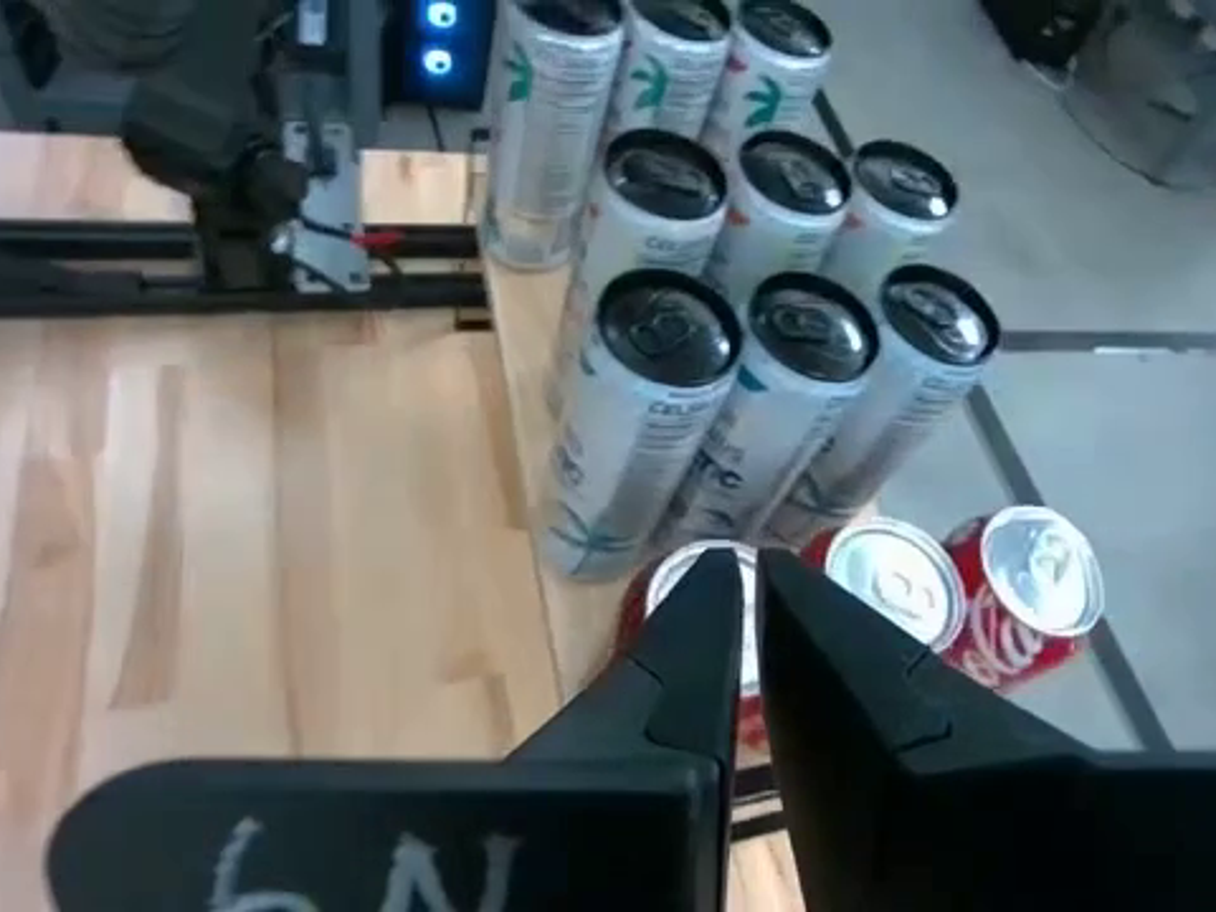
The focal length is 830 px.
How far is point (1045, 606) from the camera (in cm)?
30.6
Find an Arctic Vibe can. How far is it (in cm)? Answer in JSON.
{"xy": [563, 97], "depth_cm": 40.0}
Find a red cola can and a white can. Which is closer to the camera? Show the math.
Red cola can: at (1024, 556), depth ~ 31.5 cm
White can: at (786, 176), depth ~ 36.0 cm
Compare the depths: 31.5 < 36.0
Closer to the camera: red cola can
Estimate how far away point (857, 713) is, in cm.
6.5
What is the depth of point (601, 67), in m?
0.39
